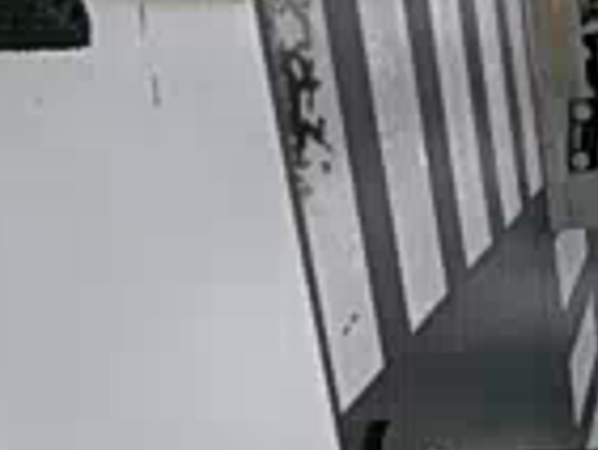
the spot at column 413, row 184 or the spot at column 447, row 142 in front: the spot at column 413, row 184
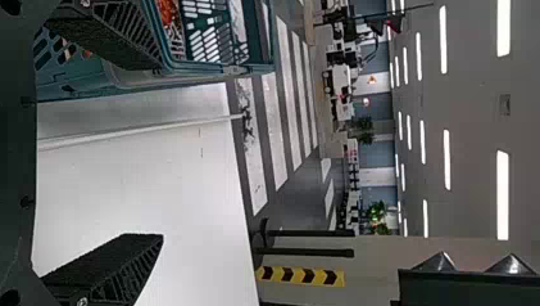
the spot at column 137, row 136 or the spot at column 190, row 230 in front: the spot at column 137, row 136
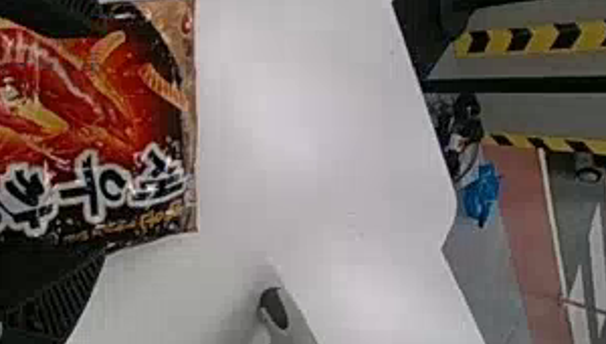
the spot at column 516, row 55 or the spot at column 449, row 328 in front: the spot at column 449, row 328
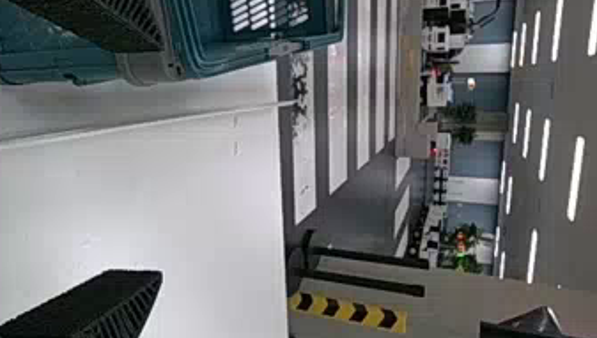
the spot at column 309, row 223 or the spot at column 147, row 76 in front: the spot at column 147, row 76
